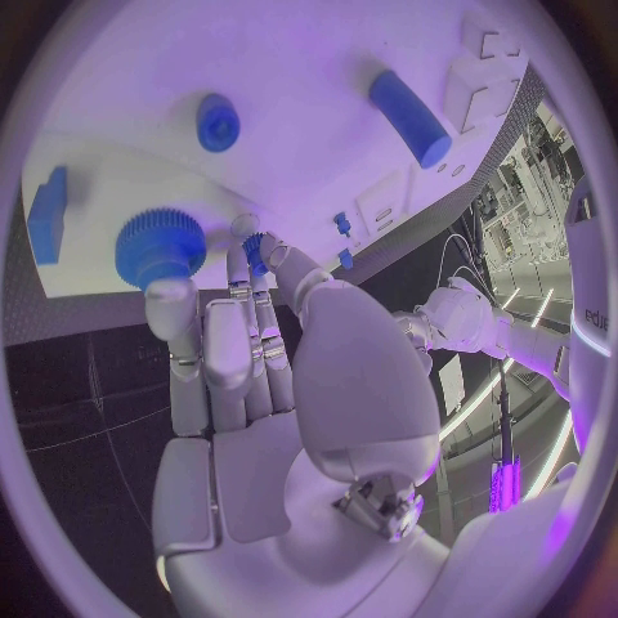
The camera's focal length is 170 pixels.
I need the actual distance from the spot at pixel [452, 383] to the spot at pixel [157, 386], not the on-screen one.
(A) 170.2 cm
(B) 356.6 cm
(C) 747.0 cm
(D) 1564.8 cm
A
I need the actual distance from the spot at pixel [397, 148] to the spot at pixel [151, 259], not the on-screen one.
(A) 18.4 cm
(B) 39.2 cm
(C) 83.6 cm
A
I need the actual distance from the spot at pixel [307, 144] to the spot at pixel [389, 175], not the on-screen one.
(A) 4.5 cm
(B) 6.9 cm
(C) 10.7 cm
C
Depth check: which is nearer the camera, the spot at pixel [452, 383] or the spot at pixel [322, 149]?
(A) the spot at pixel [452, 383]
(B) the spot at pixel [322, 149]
B
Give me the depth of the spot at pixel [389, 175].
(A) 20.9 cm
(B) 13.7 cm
B
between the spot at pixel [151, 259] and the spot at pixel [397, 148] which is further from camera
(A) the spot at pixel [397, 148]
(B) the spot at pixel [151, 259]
A
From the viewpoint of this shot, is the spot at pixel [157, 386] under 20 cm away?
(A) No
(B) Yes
A
